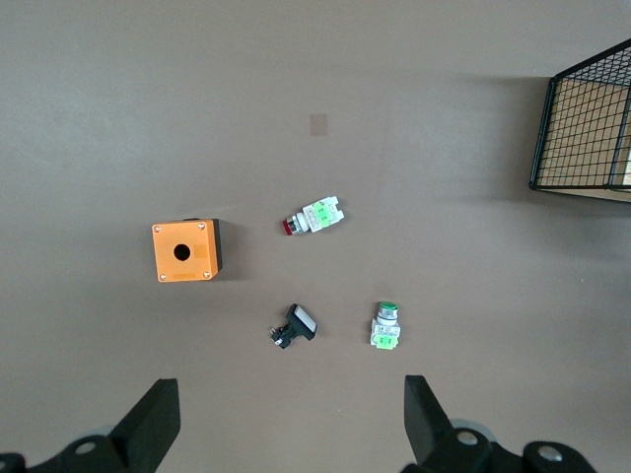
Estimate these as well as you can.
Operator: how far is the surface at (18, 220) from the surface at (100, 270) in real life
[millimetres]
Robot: 135 mm
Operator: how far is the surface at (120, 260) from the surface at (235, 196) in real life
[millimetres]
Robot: 195 mm
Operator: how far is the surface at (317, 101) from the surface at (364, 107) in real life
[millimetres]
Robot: 65 mm
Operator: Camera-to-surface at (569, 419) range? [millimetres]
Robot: 605 mm
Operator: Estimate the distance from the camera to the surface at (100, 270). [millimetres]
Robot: 560 mm
